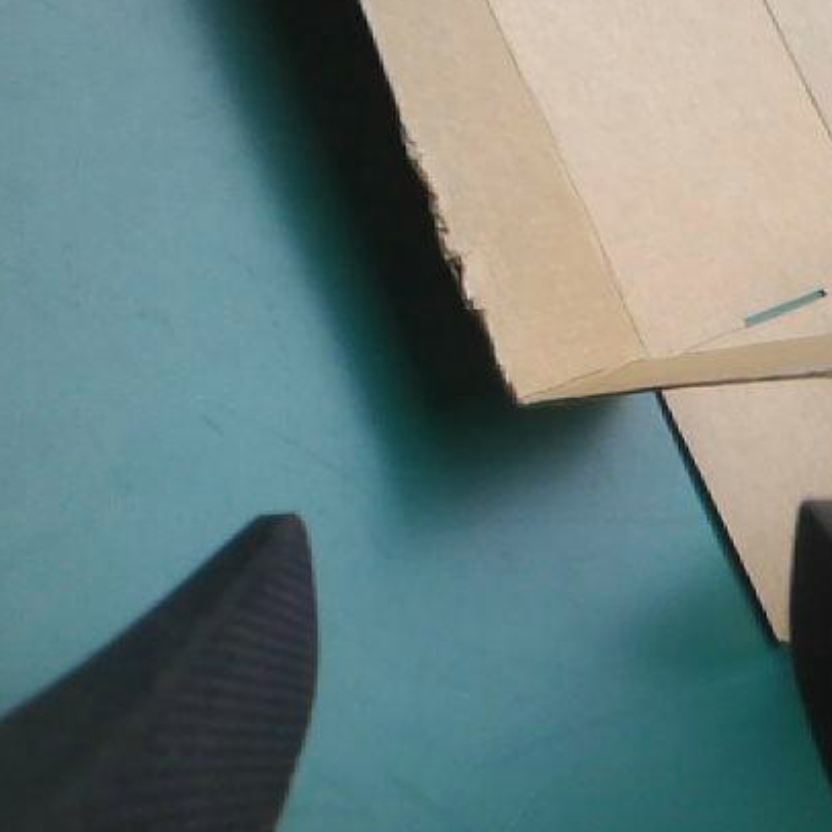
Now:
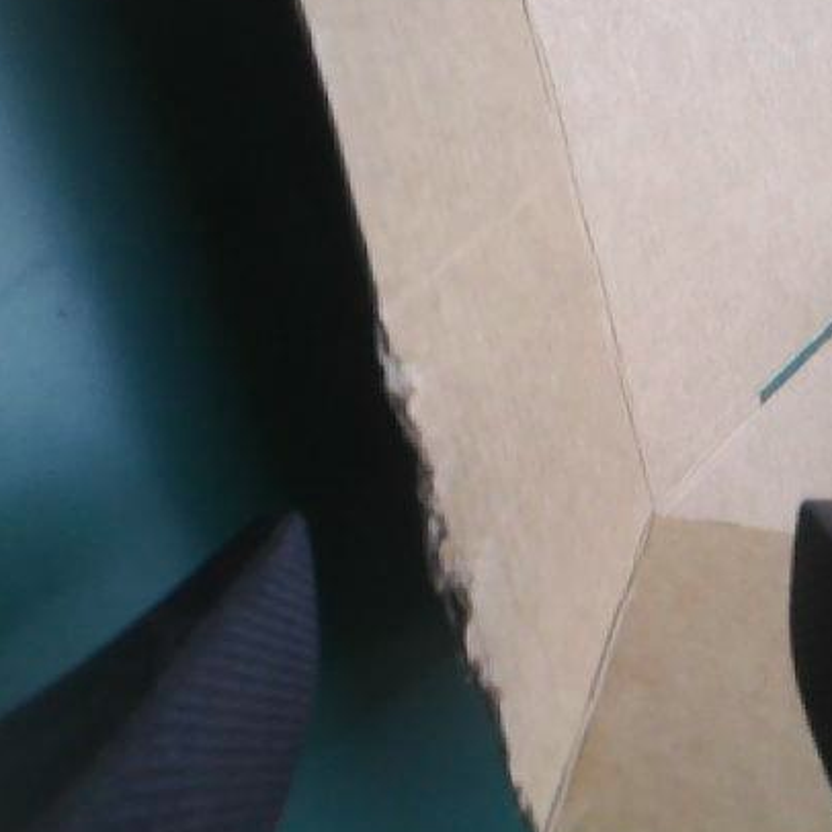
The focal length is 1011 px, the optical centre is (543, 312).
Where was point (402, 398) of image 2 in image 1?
[416, 159]
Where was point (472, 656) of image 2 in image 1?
[468, 294]
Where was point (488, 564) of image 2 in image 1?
[479, 261]
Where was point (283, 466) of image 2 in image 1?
[381, 260]
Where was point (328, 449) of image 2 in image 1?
[407, 260]
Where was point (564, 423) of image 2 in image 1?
[546, 248]
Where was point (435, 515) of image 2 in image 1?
[439, 218]
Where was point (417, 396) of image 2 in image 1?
[426, 163]
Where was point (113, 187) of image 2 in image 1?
[291, 117]
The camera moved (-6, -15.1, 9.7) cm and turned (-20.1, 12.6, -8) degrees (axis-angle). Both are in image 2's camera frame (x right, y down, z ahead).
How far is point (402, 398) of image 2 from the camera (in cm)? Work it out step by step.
Match in image 1: (416, 159)
Lens distortion: small
Without the rotation = (416, 159) rotated by (20.1, -12.6, 8) degrees = (200, -302)
Parallax in y = -302 - 398 = -700 px
Pixels from centre = -302 - 312 = -614 px
Depth = (focal length * move down - pixels from centre * move ahead) / parallax = (1011 * (-15.1) - (-614) * 9.7) / (-700) = (-15266.1 - (-5955.8)) / (-700) = -9310.3 / (-700) = 13.3 cm
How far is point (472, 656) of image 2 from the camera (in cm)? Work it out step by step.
Match in image 1: (468, 294)
Lens distortion: small
Without the rotation = (468, 294) rotated by (20.1, -12.6, 8) degrees = (251, -117)
Parallax in y = -117 - 656 = -773 px
Pixels from centre = -117 - 312 = -429 px
Depth = (focal length * move down - pixels from centre * move ahead) / parallax = (1011 * (-15.1) - (-429) * 9.7) / (-773) = (-15266.1 - (-4161.3)) / (-773) = -11104.8 / (-773) = 14.4 cm
